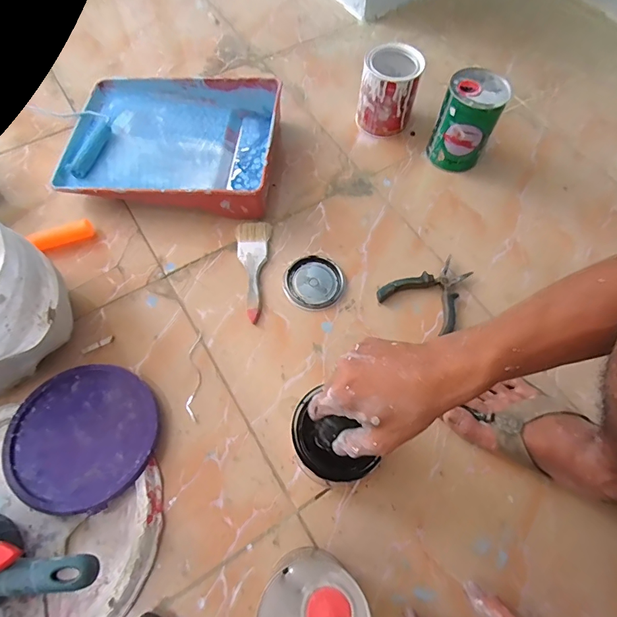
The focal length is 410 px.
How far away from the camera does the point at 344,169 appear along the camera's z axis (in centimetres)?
77.0

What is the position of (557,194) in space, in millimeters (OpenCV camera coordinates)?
(446, -204, 735)

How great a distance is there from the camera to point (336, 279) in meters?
0.664

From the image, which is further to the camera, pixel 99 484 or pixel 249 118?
pixel 249 118

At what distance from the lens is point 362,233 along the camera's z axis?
703 millimetres

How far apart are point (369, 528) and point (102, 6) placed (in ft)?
3.978

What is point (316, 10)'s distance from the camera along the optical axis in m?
1.005

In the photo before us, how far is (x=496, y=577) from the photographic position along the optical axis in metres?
0.492

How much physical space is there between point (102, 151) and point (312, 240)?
404 millimetres

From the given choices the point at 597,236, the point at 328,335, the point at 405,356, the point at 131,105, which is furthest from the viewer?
the point at 131,105

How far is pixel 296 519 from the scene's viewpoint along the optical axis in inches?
20.19

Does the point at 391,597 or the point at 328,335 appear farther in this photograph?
the point at 328,335

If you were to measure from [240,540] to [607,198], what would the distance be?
2.722 ft

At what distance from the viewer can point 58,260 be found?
2.217ft

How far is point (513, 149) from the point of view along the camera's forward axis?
0.791 m

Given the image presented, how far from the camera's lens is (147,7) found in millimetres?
984

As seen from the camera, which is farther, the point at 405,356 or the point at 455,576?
the point at 455,576

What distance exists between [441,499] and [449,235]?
417mm

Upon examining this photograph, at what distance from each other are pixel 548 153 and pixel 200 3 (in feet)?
2.905

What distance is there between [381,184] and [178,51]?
23.00 inches

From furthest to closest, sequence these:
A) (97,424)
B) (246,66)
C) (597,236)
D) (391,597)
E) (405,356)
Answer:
(246,66)
(597,236)
(97,424)
(391,597)
(405,356)

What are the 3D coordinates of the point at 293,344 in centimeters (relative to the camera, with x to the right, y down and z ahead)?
(-2.2, 5.4, 61.5)

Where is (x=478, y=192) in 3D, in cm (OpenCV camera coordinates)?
(30.9, -21.1, 74.7)
